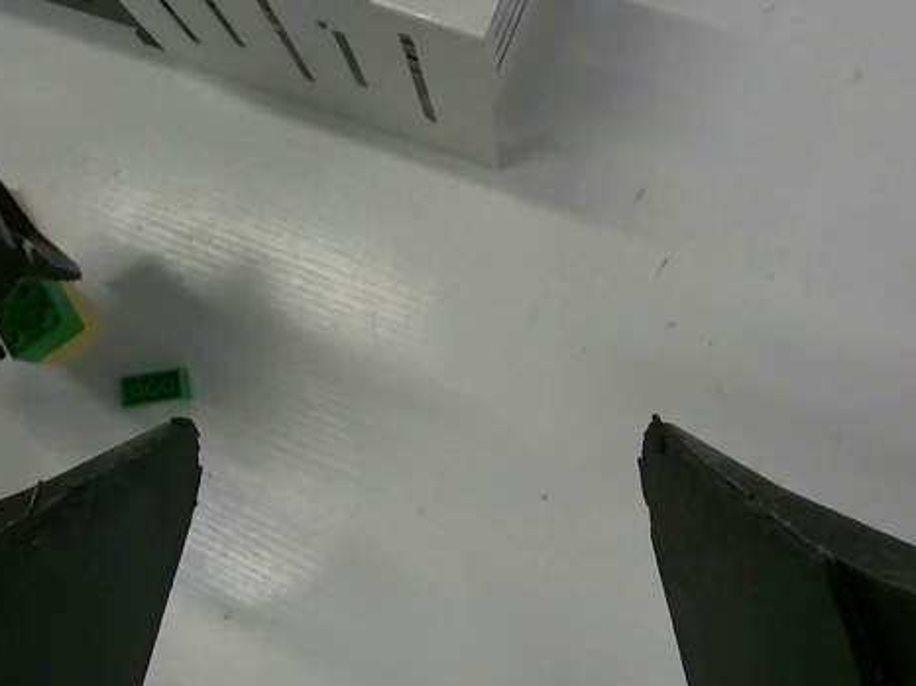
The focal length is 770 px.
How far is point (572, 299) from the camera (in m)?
0.37
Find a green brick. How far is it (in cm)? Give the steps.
Pixel: (38, 317)
Endpoints: (2, 337), (68, 298)
Apparent span = sqrt((68 - 2)^2 + (337 - 298)^2) = 77 px
True span ≈ 3.5 cm
Depth = focal length * true span / apparent span = 770 * 3.5 / 77 = 35.0 cm
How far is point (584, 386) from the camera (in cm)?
36.6
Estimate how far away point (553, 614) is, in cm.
35.3
